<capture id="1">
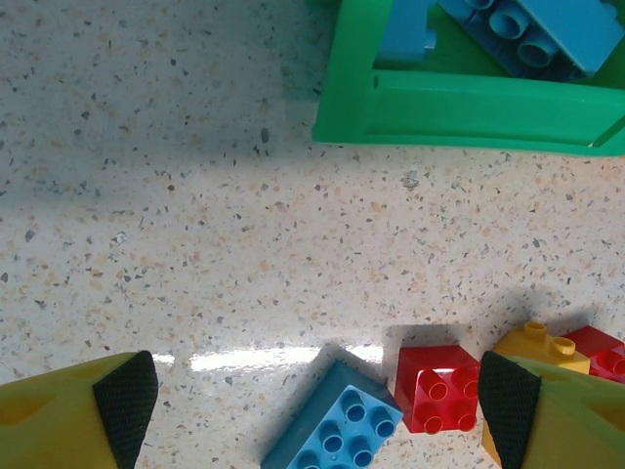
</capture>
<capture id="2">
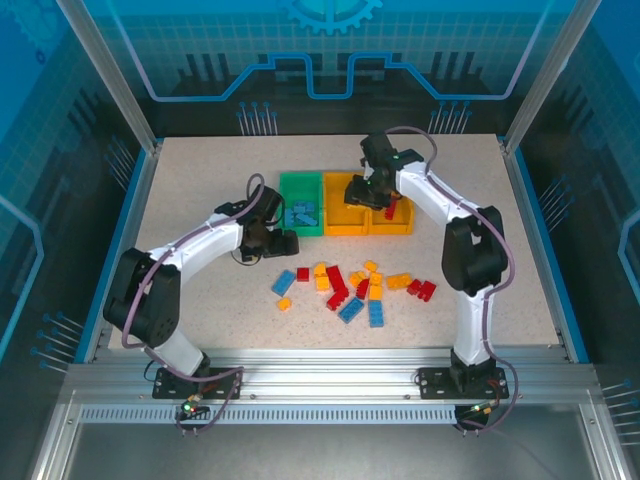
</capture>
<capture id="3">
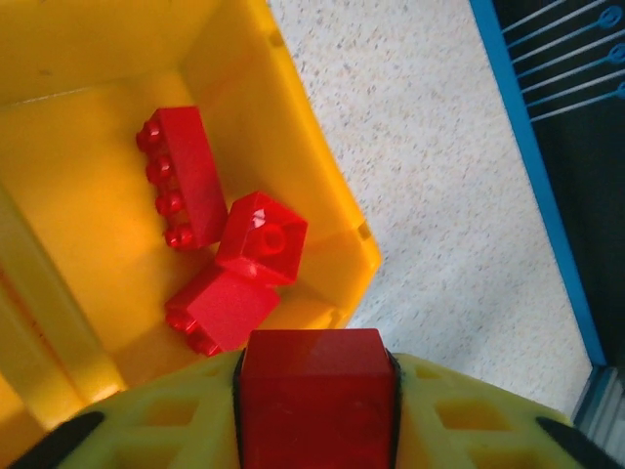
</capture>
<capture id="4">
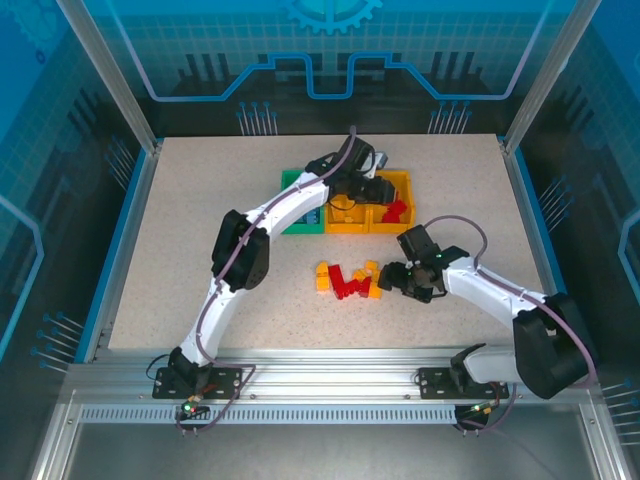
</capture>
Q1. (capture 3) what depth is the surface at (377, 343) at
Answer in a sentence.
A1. Relative to the camera, the surface at (377, 343) sits at a depth of 3.6 inches.

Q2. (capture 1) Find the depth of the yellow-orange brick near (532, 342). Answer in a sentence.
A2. Along the camera's viewing axis, the yellow-orange brick near (532, 342) is 6.9 inches out.

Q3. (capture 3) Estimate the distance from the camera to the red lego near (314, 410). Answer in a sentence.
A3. The red lego near (314, 410) appears at a camera distance of 3.1 inches.

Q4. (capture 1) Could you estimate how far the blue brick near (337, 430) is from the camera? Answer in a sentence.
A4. The depth of the blue brick near (337, 430) is 6.1 inches.

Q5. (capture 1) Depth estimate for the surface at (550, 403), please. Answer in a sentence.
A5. The range from the camera to the surface at (550, 403) is 2.6 inches.

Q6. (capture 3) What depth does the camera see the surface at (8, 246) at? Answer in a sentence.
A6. The camera depth at the surface at (8, 246) is 3.8 inches.

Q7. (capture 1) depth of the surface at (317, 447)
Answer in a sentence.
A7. Looking through the camera, the surface at (317, 447) is about 6.3 inches away.

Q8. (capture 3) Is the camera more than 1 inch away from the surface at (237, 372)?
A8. Yes.

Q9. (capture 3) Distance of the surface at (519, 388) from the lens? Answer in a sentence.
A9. The surface at (519, 388) sits 14.9 inches from the camera.

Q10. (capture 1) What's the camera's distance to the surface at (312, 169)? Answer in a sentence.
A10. The z-distance from the camera to the surface at (312, 169) is 6.1 inches.

